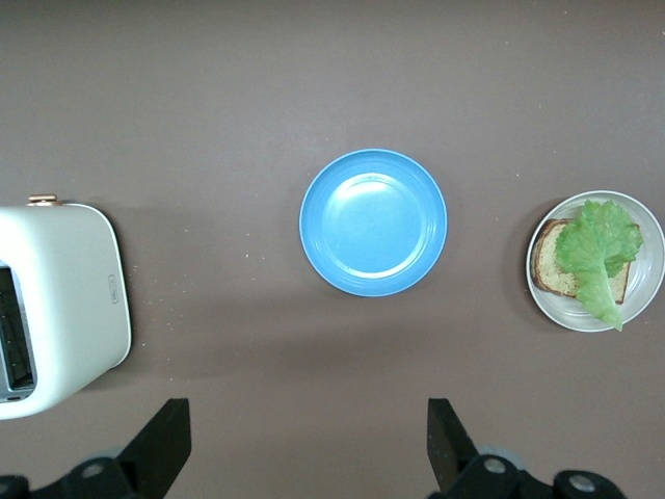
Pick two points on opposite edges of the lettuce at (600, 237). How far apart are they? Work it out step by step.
Physical span ≈ 14.9 cm
Edges: (584, 306), (609, 200)
Span in the image = √((609 − 584)² + (306 − 200)²) = 109 px
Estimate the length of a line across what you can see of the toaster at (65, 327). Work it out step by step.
Physical span ≈ 23.0 cm
Edges: (65, 204), (65, 398)
Span in the image = 398 − 204 = 194 px
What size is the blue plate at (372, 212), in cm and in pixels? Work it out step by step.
Physical span ≈ 19.9 cm
Edges: (299, 222), (446, 222)
Span in the image = 446 − 299 = 147 px
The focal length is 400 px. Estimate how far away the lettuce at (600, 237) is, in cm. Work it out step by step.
Depth = focal length × physical span ÷ span in the image = 400 × 14.9 ÷ 109 = 54.7 cm
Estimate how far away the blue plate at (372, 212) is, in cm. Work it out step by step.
Depth = focal length × physical span ÷ span in the image = 400 × 19.9 ÷ 147 = 54.1 cm
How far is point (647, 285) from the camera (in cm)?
57.2
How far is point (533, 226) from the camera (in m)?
0.575
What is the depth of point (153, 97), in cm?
54.1
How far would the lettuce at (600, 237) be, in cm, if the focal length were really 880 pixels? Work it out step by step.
Depth = focal length × physical span ÷ span in the image = 880 × 14.9 ÷ 109 = 120.3 cm
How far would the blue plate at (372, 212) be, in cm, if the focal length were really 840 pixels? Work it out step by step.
Depth = focal length × physical span ÷ span in the image = 840 × 19.9 ÷ 147 = 113.7 cm
